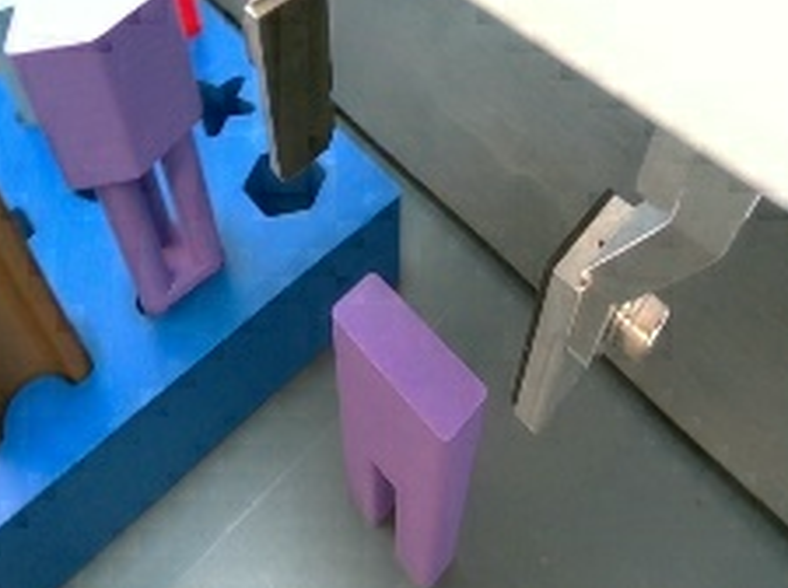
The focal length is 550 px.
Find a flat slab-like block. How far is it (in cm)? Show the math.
Location: (404, 432)
Edges: (403, 303), (429, 585)
Span in pixels = sqrt((429 - 403)**2 + (585 - 303)**2) = 283 px
True span ~ 10.0 cm
Distance = focal length * true span / span in pixels = 550 * 10.0 / 283 = 19.4 cm
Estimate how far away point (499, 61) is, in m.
0.316
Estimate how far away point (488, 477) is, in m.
0.264
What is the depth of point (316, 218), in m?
0.273
